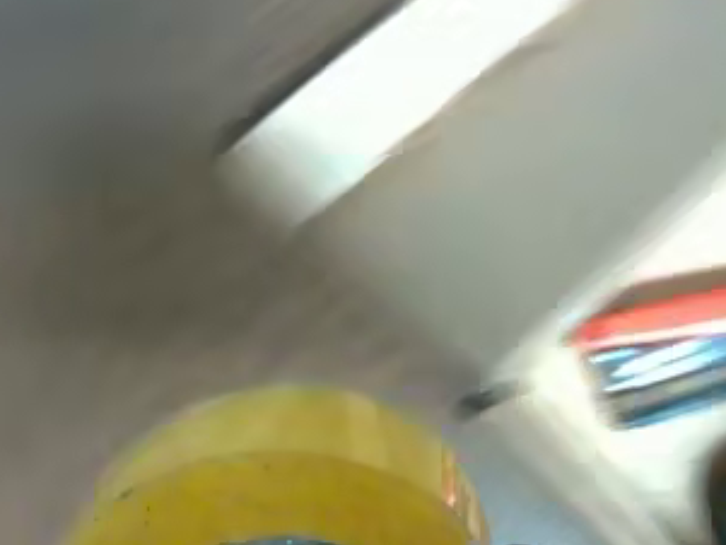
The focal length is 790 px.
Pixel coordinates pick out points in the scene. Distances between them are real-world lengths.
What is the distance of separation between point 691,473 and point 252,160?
201 millimetres

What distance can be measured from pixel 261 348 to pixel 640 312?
140 mm

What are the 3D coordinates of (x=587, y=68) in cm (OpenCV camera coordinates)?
(7.8, -7.1, 27.3)

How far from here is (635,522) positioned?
268mm

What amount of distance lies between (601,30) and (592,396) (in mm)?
135

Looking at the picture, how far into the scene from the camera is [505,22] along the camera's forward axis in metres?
0.318

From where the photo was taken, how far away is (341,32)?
0.320 m

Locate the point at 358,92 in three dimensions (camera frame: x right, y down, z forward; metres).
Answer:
(-0.001, -0.070, 0.312)

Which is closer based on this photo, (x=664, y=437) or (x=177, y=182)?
(x=664, y=437)

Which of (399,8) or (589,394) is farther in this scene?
(399,8)

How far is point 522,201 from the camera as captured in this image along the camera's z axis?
0.236 meters

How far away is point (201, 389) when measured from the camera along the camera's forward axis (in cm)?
28.8

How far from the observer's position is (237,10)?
12.81 inches

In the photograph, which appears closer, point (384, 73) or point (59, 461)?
point (59, 461)

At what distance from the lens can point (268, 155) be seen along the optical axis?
0.309m

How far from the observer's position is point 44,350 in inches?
11.58

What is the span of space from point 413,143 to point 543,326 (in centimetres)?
13.9
